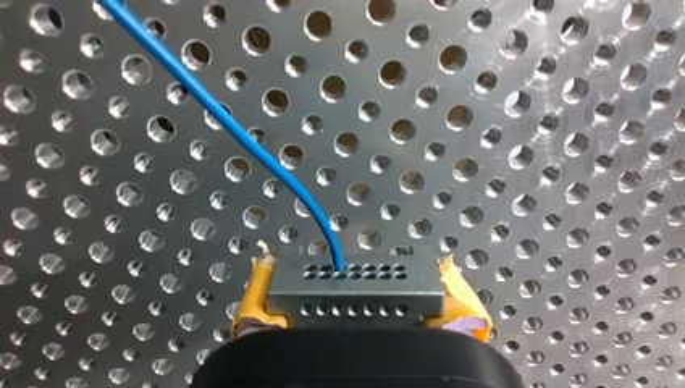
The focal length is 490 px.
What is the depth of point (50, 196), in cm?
17.5
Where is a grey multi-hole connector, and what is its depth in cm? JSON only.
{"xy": [386, 293], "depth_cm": 10.8}
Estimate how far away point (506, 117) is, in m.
0.171
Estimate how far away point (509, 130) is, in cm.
17.3
